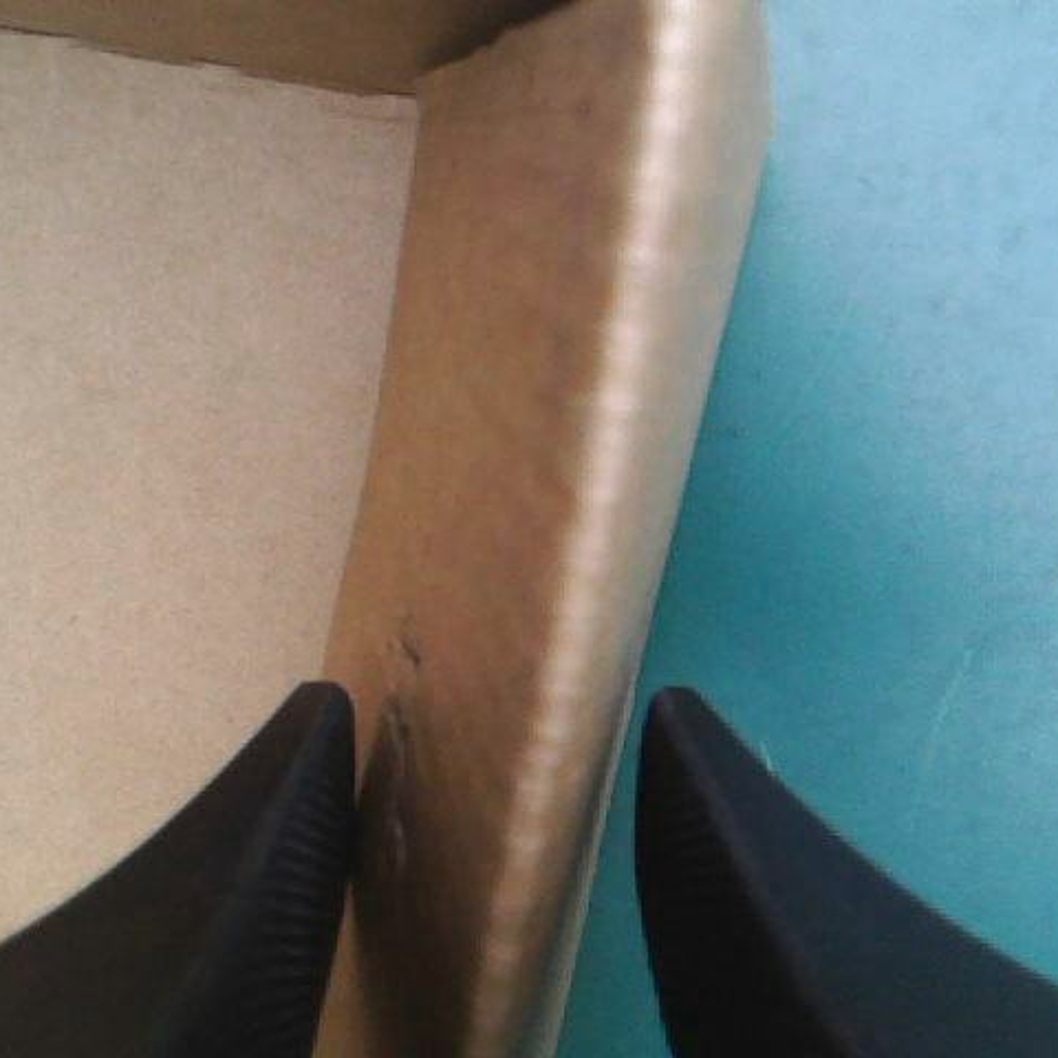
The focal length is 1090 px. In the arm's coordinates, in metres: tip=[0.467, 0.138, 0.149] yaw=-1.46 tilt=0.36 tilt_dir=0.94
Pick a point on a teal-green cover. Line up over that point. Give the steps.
Teal-green cover: pixel (973, 441)
Where the gripper would land: (496, 764)
Error right in the image ≈ 0.057 m
Error up in the image ≈ 0.034 m
Image right, in the arm's axes = (cos(yaw), sin(yaw)) = (cos(-1.46), sin(-1.46)) = (0.111, -0.994)
Image up, in the arm's axes = (-sin(yaw), cos(yaw)) = (0.994, 0.111)
Move = error right × image right + error up × image up = 0.057 × (0.111, -0.994) + 0.034 × (0.994, 0.111) = (0.040, -0.053) m
New position = tip + move = (0.467, 0.138) + (0.040, -0.053) = (0.507, 0.085) m
Length of the move = √(0.040² + (-0.053)²) = 0.066 m
Lined up before the move (within 0.02 m)? 0.066 ≥ 0.02, so no
